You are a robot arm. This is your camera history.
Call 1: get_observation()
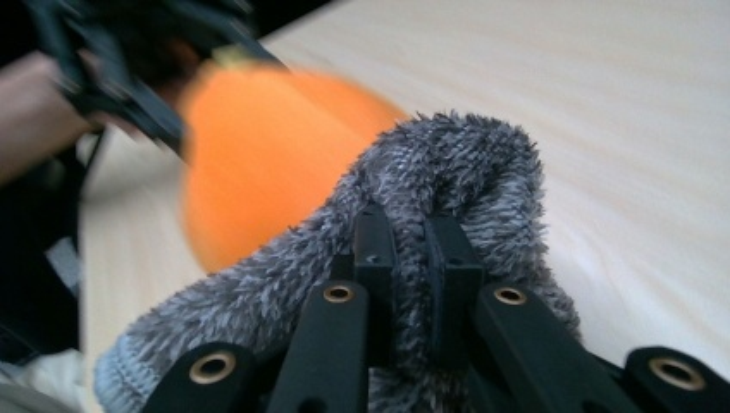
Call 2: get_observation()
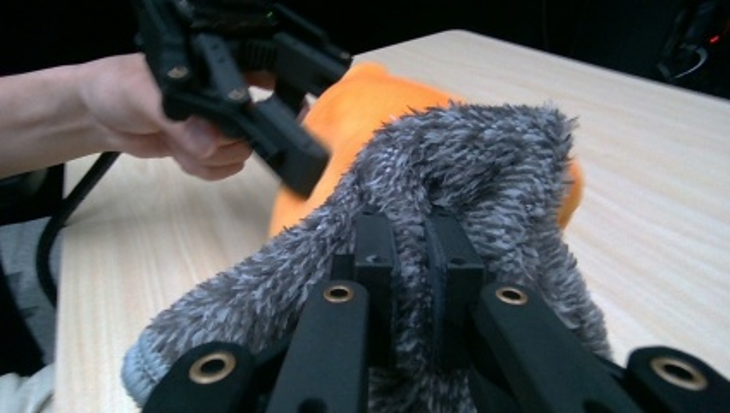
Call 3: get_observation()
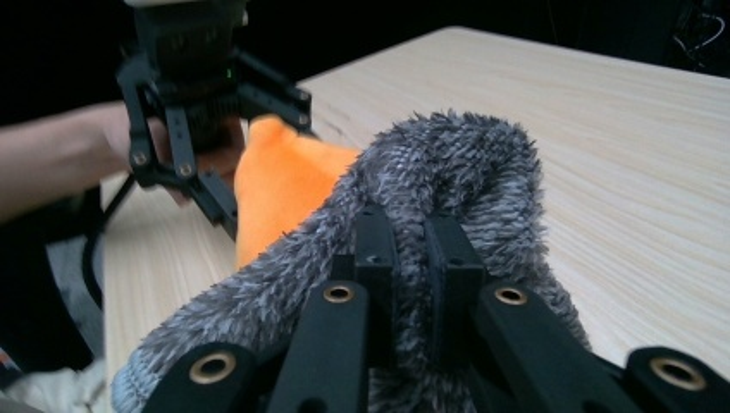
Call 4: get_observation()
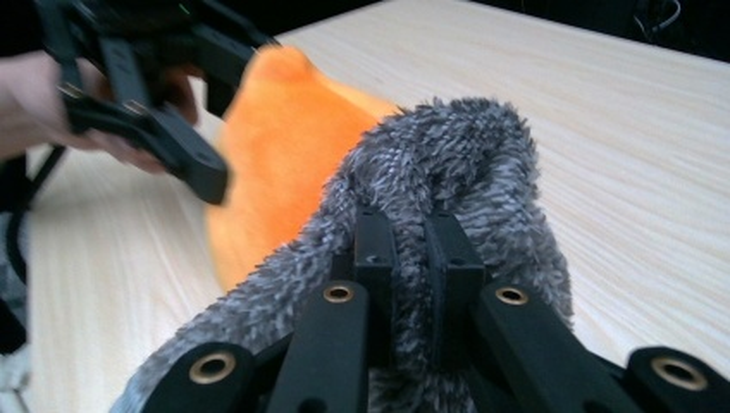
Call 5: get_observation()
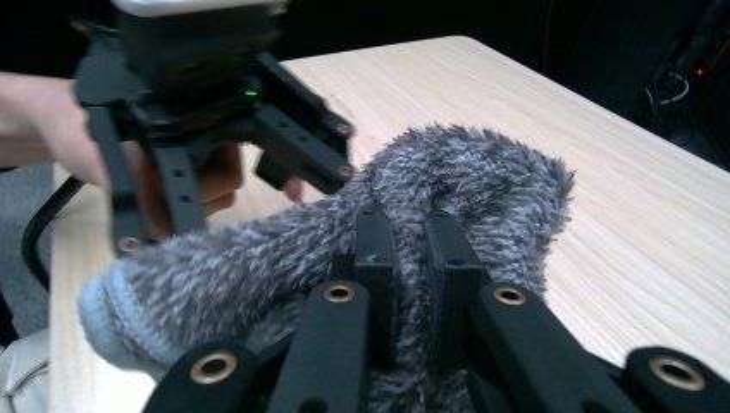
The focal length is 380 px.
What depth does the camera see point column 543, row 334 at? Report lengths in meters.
Approx. 0.059m
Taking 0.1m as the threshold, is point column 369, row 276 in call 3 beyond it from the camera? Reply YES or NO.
NO
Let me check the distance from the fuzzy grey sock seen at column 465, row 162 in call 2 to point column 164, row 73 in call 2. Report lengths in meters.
Approx. 0.119m
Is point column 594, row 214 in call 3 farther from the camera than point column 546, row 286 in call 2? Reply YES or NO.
YES
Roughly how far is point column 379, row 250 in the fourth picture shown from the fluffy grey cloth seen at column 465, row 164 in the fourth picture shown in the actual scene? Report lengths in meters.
Approx. 0.042m
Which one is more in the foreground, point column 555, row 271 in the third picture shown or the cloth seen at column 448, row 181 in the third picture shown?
The cloth seen at column 448, row 181 in the third picture shown
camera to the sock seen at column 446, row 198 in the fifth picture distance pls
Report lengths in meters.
Approx. 0.096m
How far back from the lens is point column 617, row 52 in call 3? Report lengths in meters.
Approx. 1.393m
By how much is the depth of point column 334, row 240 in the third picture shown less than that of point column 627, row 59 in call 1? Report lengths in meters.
0.185m
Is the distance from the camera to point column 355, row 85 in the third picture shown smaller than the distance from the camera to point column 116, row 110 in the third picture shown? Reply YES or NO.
NO
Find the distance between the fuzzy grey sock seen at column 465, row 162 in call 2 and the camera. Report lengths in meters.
Approx. 0.094m
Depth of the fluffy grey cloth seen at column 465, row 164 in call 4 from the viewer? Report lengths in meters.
Approx. 0.105m
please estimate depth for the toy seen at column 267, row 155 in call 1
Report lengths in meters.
Approx. 0.147m
